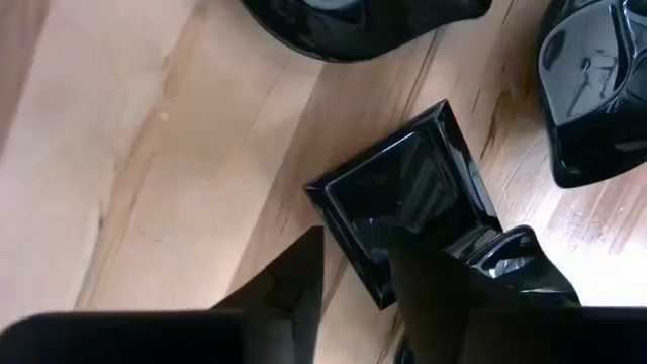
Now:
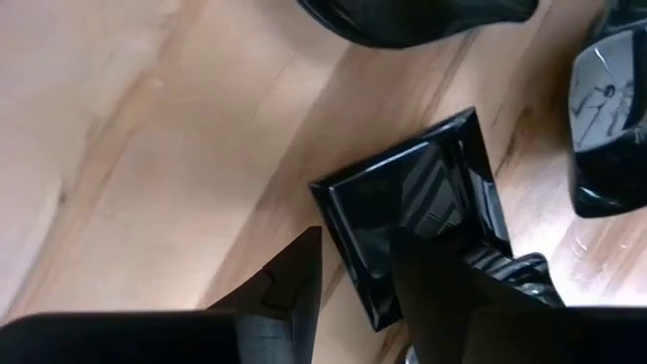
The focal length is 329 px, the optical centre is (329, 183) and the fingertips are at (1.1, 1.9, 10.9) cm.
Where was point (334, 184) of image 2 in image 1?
[329, 182]
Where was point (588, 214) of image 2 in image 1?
[572, 184]
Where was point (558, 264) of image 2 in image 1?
[555, 233]
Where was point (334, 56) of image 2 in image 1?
[314, 69]
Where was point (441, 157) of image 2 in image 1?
[425, 146]
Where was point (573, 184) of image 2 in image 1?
[553, 158]
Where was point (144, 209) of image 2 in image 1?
[168, 224]
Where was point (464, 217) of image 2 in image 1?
[454, 200]
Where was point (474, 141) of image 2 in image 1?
[452, 129]
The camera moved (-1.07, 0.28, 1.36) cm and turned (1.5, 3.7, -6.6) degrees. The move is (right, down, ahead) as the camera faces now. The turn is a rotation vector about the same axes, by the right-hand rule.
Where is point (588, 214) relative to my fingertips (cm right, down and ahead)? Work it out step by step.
In image 1: (572, 184)
Lens distortion: small
Without the rotation = (572, 184) rotated by (-1.5, -3.7, 6.6) degrees = (539, 218)
Disparity in x = 539 − 588 = -49 px
Pixels from centre = 539 − 329 = 210 px
Depth = (focal length × move right − pixels from centre × move ahead) / disparity = (329 × (-1.07) − 210 × 1.36) / (-49) = (-352.03 − 285.6) / (-49) = -637.63 / (-49) = 13.0 cm
Right of the camera ≈ 10.4 cm
Down from the camera ≈ 1.3 cm
From the fingertips = (right, down, depth) − fingertips = (10.4, 1.3, 13.0) − (1.1, 1.9, 10.9) = (9.3, -0.6, 2.1) cm
Is that point where the fingertips would close? no
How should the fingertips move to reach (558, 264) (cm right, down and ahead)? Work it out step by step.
In image 1: (555, 233)
Lens distortion: small
Without the rotation = (555, 233) rotated by (-1.5, -3.7, 6.6) degrees = (519, 263)
Disparity in x = 519 − 558 = -39 px
Pixels from centre = 519 − 329 = 190 px
Depth = (focal length × move right − pixels from centre × move ahead) / disparity = (329 × (-1.07) − 190 × 1.36) / (-39) = (-352.03 − 258.4) / (-39) = -610.43 / (-39) = 15.7 cm
Right of the camera ≈ 11.1 cm
Down from the camera ≈ 3.9 cm
From the fingertips = (right, down, depth) − fingertips = (11.1, 3.9, 15.7) − (1.1, 1.9, 10.9) = (10.0, 2.0, 4.8) cm
Is that point where the fingertips would close? no
